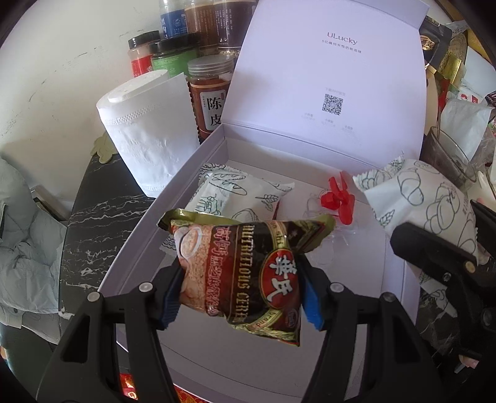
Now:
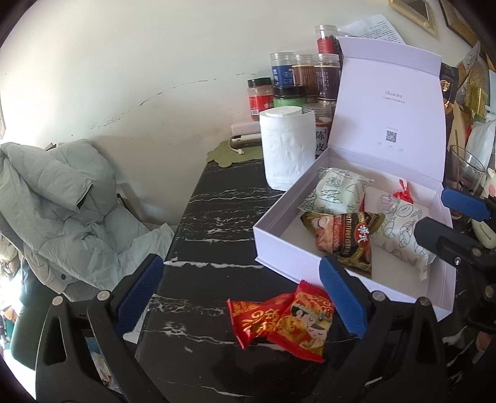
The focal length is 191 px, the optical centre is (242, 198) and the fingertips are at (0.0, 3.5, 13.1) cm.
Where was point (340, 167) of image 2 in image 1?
[238, 160]
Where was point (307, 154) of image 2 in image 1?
[177, 147]
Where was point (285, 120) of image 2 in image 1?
[123, 106]
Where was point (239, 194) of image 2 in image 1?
[109, 210]
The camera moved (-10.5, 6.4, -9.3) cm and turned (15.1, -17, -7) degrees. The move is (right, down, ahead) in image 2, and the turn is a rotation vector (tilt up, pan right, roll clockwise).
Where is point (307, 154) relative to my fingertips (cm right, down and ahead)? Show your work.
In image 1: (177, 147)
Lens distortion: too large to triangulate
Estimated depth: about 27.9 cm
Right of the camera: about 10.2 cm
Down from the camera: about -6.9 cm
Offset = (right, down, depth) - fingertips = (10.2, -6.9, 27.9) - (0.0, 3.5, 13.1) = (10.2, -10.4, 14.8) cm
Would the fingertips close on that exact spot? no
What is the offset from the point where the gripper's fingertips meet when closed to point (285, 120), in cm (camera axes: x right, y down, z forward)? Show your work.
In image 1: (123, 106)
Lens distortion: too large to triangulate
Estimated depth: about 24.2 cm
Right of the camera: about 6.0 cm
Down from the camera: about -10.8 cm
Offset = (right, down, depth) - fingertips = (6.0, -10.8, 24.2) - (0.0, 3.5, 13.1) = (6.0, -14.3, 11.1) cm
Would the fingertips close on that exact spot? no
